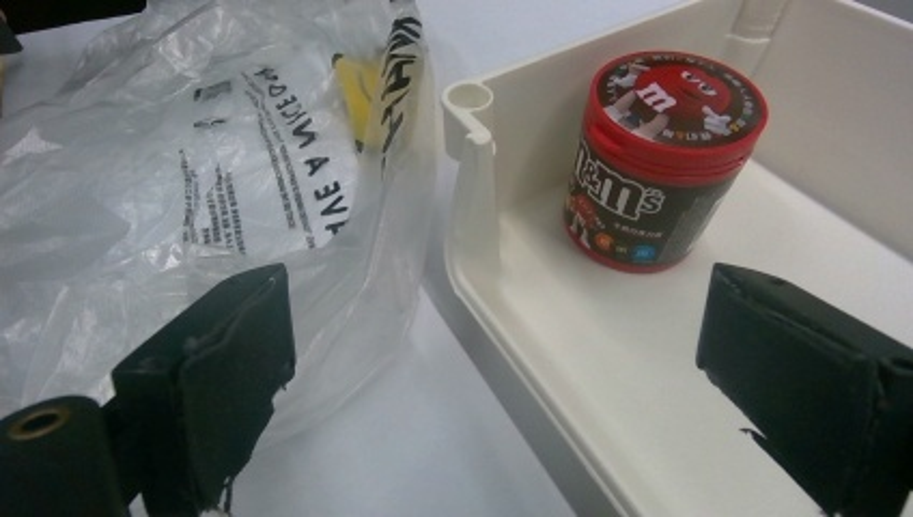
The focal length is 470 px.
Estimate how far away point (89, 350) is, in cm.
16.4
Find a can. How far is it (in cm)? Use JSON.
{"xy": [655, 162], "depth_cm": 16.5}
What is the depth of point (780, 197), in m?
0.24
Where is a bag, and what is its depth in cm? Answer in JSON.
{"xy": [194, 162], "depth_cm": 26.4}
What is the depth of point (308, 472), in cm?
16.8
